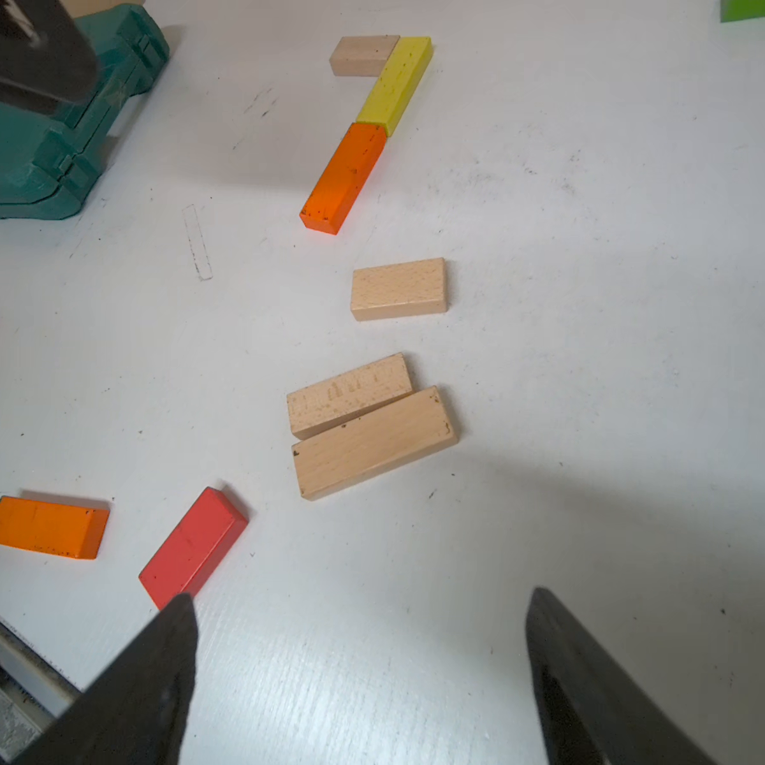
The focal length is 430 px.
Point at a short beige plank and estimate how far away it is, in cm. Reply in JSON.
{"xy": [406, 428], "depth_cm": 23.5}
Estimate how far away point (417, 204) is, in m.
0.315
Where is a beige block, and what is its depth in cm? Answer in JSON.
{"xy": [406, 288], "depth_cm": 27.1}
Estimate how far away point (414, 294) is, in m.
0.267
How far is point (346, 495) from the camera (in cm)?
24.5
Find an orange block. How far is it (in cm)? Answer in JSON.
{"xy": [359, 150], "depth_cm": 33.6}
